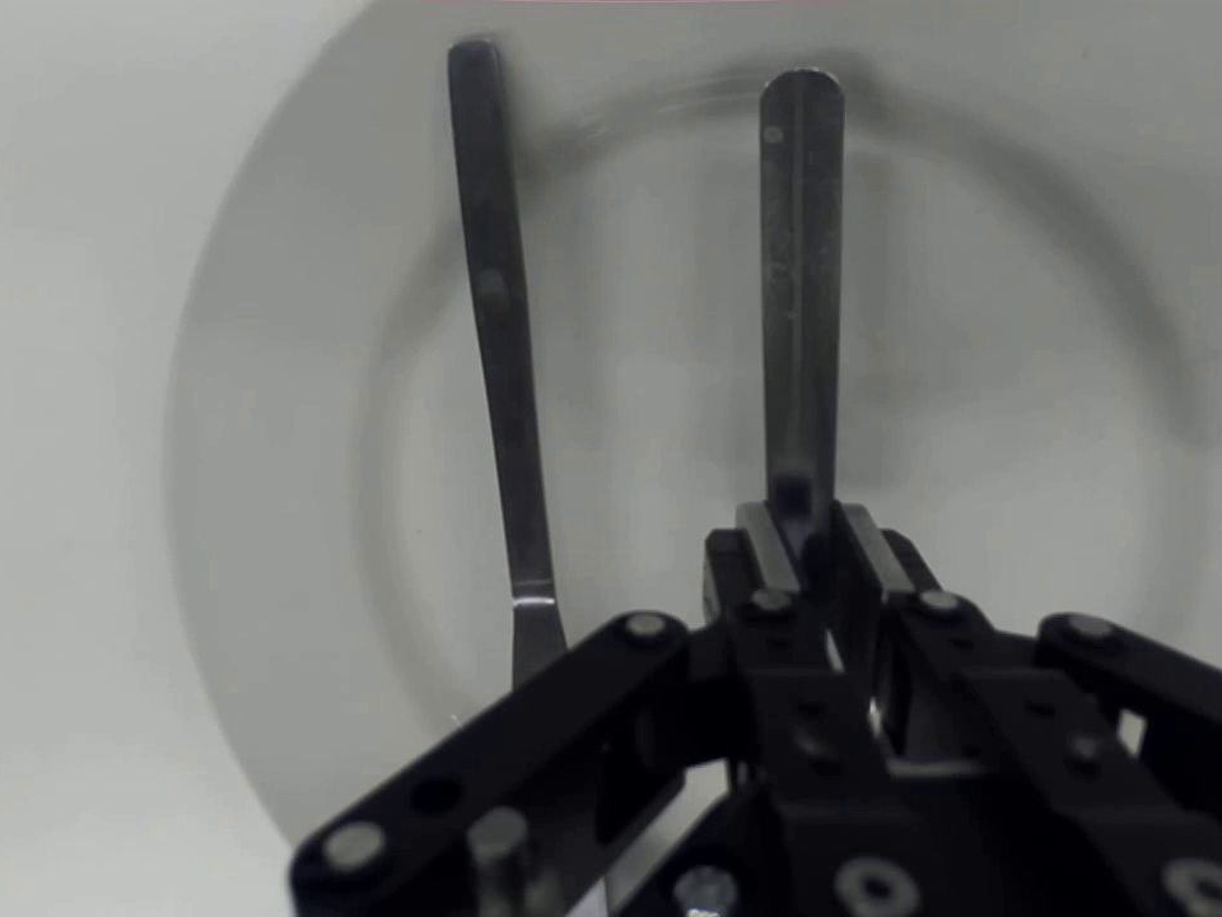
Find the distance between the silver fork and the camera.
164mm
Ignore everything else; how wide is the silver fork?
15mm
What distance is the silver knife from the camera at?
178mm
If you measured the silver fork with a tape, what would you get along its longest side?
90mm
